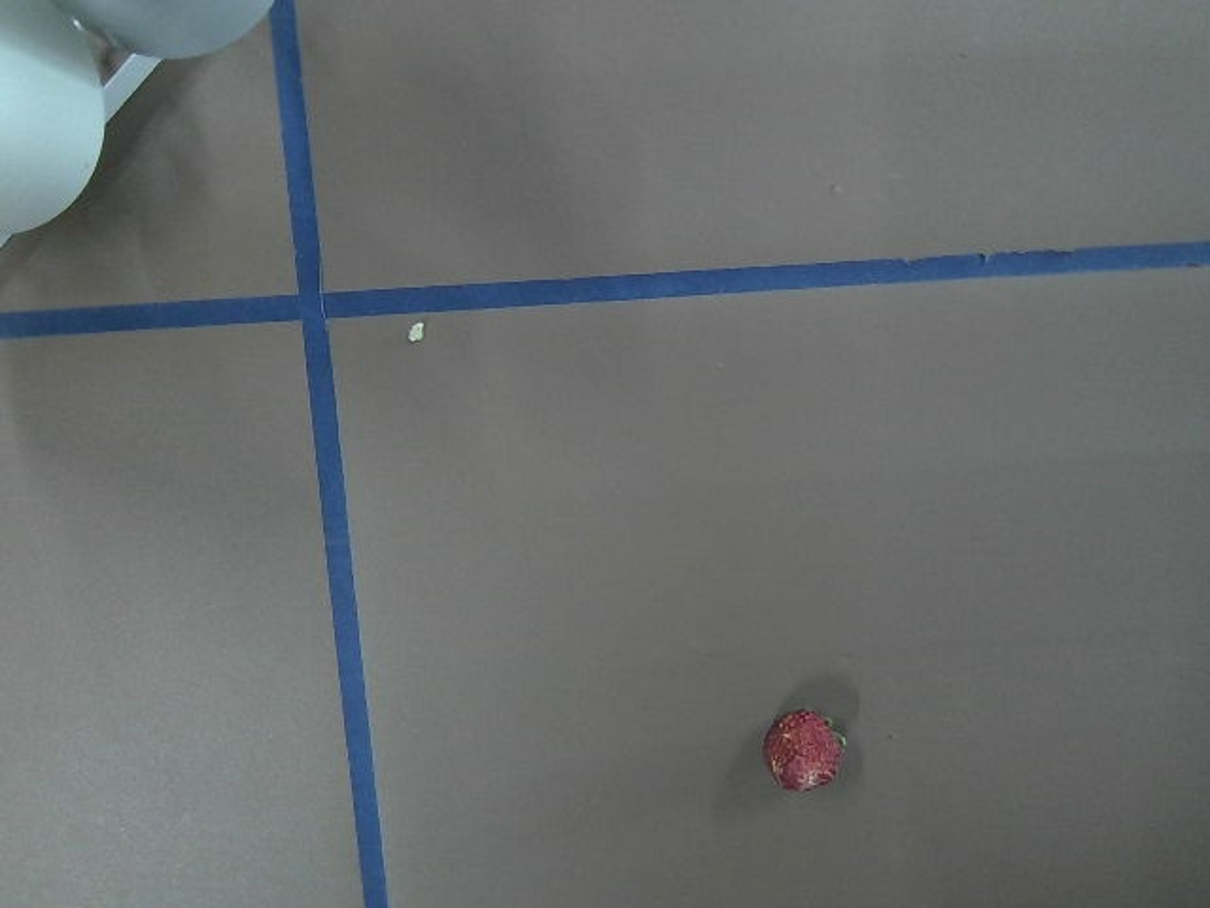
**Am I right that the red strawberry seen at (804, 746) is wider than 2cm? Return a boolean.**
True

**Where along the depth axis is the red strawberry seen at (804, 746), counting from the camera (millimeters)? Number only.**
345

